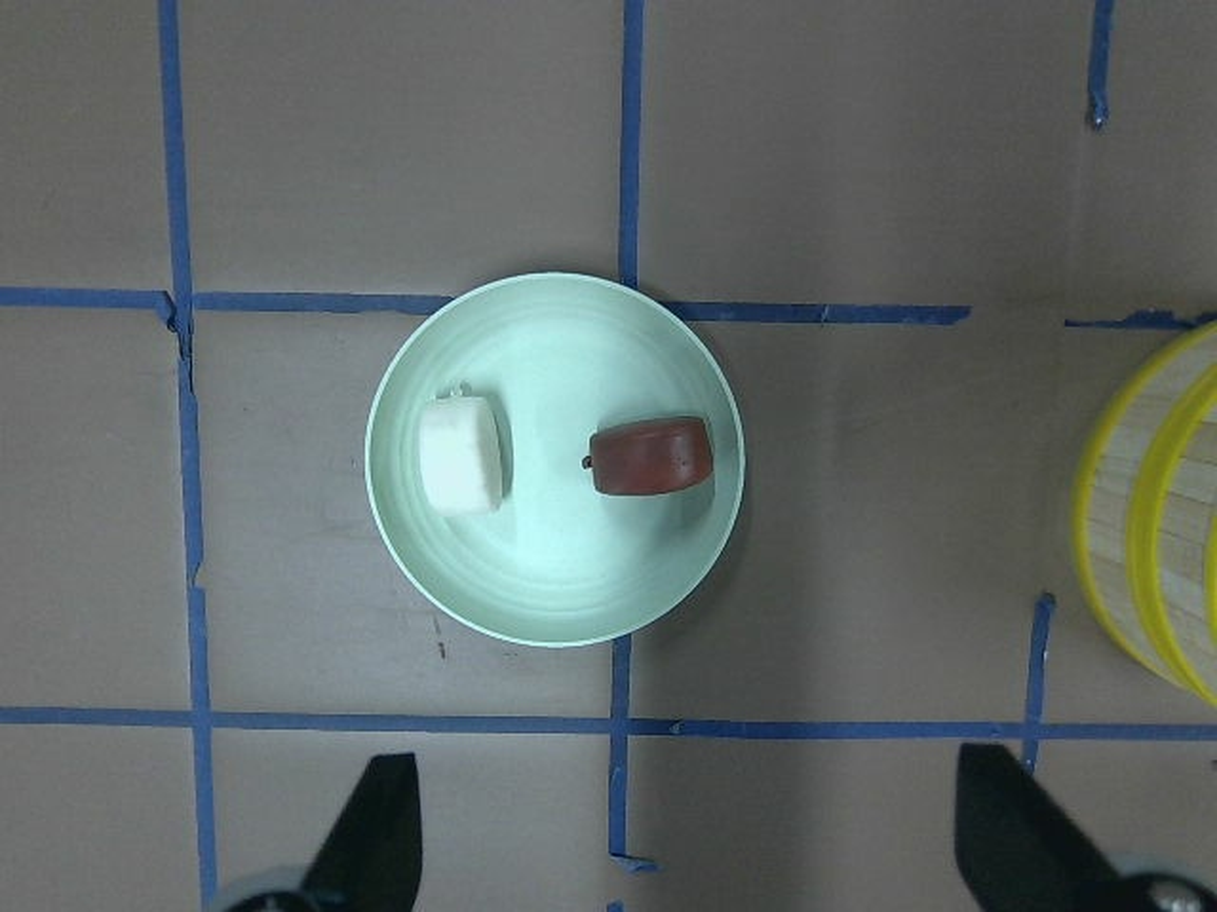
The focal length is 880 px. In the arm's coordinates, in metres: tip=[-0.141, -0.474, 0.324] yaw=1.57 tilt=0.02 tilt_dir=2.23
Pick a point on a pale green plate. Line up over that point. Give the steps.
Pale green plate: pixel (573, 356)
Where the gripper would land: (629, 505)
Offset right in the picture ≈ -0.028 m
Offset up in the picture ≈ 0.082 m
Picture right, in the arm's axes = (cos(yaw), sin(yaw)) = (cos(1.57), sin(1.57)) = (0.001, 1.000)
Picture up, in the arm's axes = (-sin(yaw), cos(yaw)) = (-1.000, 0.001)
Move = offset right * picture right + offset up * picture up = -0.028 * (0.001, 1.000) + 0.082 * (-1.000, 0.001) = (-0.082, -0.028) m
Target = tip + move = (-0.141, -0.474) + (-0.082, -0.028) = (-0.223, -0.502) m
Distance to move = sqrt((-0.082)^2 + (-0.028)^2) = 0.087 m
Lined up before the move (within 0.02 m)? 0.087 >= 0.02, so no
